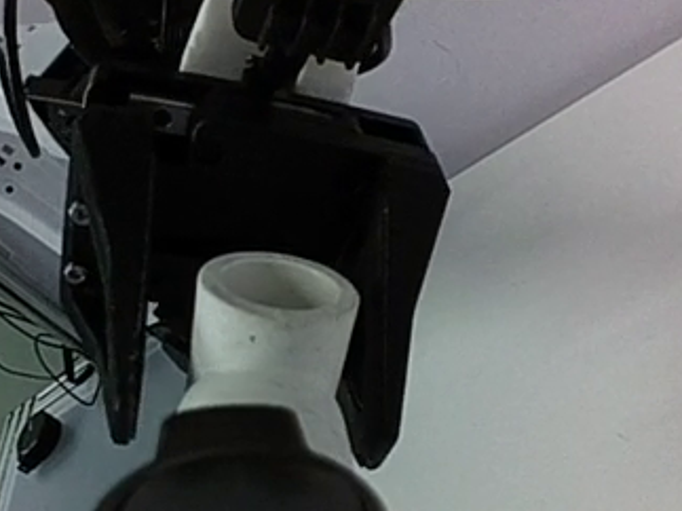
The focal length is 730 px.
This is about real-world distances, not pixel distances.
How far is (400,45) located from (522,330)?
0.289m

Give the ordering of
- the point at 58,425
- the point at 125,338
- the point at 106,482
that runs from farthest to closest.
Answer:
1. the point at 58,425
2. the point at 106,482
3. the point at 125,338

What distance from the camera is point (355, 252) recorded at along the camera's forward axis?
0.658 feet

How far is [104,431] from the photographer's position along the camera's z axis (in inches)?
31.72

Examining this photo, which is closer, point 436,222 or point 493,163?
point 436,222

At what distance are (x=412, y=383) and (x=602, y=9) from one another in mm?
393

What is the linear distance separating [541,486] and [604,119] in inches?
13.87

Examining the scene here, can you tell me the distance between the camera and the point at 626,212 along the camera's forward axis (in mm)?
547

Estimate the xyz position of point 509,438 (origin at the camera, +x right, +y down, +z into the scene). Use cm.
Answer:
(11.8, 12.4, 48.2)

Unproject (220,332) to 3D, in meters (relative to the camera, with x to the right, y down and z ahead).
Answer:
(-0.023, 0.015, 0.140)

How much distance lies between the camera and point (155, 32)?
250 millimetres

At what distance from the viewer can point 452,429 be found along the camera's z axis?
0.518 m

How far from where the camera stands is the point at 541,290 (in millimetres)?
554

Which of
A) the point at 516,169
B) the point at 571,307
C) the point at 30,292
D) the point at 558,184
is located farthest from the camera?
the point at 30,292

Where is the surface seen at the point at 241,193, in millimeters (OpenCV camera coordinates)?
(-27, -17, 199)

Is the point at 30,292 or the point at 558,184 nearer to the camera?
the point at 558,184

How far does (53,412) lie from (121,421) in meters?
0.865

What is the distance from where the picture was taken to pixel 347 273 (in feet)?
0.673

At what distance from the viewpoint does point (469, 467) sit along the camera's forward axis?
0.484 m

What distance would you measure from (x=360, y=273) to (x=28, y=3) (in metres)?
0.549

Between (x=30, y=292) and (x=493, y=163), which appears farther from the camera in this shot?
(x=30, y=292)

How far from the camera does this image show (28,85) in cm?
32.8

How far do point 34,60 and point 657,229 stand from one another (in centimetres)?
43.7
